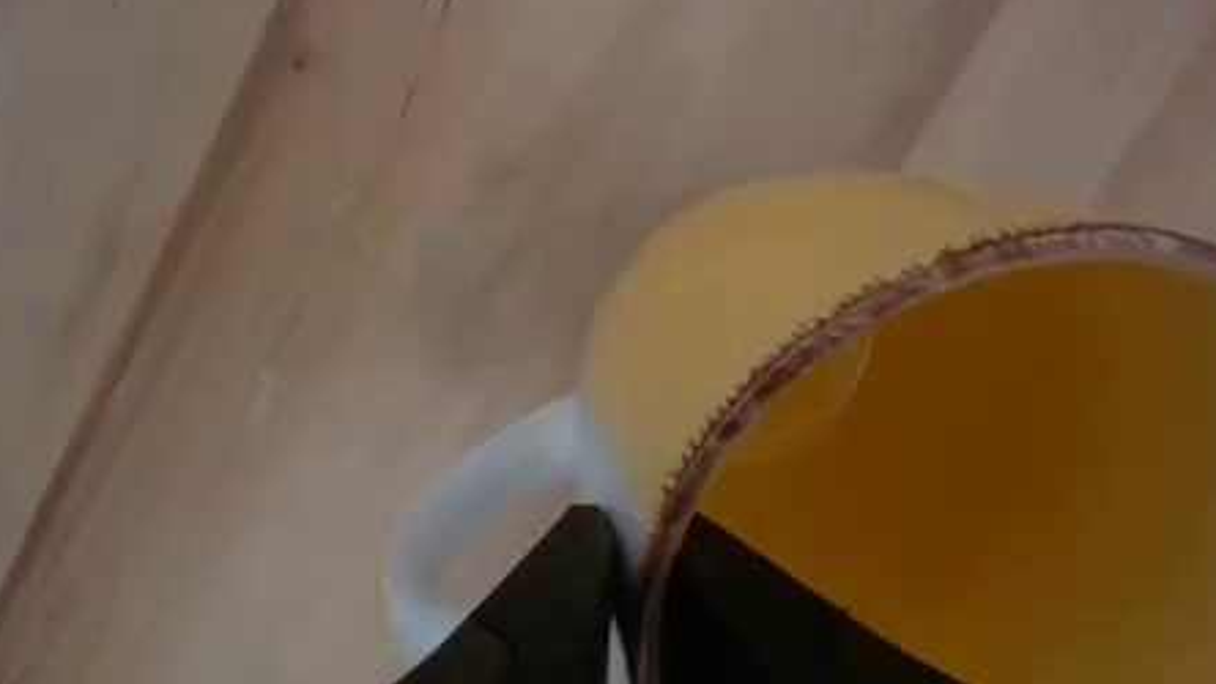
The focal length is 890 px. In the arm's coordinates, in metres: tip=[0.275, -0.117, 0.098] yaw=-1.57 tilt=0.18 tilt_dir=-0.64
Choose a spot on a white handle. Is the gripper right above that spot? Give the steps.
White handle: pixel (456, 507)
Going straight down, the gripper lands at: (554, 397)
Error right in the image ≈ -0.023 m
Error up in the image ≈ -0.025 m
Image right, in the arm's axes = (cos(yaw), sin(yaw)) = (cos(-1.57), sin(-1.57)) = (0.001, -1.000)
Image up, in the arm's axes = (-sin(yaw), cos(yaw)) = (1.000, 0.001)
Move = error right × image right + error up × image up = -0.023 × (0.001, -1.000) + (-0.025) × (1.000, 0.001) = (-0.025, 0.023) m
Goal = tip + move = (0.275, -0.117) + (-0.025, 0.023) = (0.250, -0.094) m
Length of the move = √((-0.025)² + 0.023²) = 0.034 m
Lined up (within 0.02 m)? 0.034 ≥ 0.02, so no
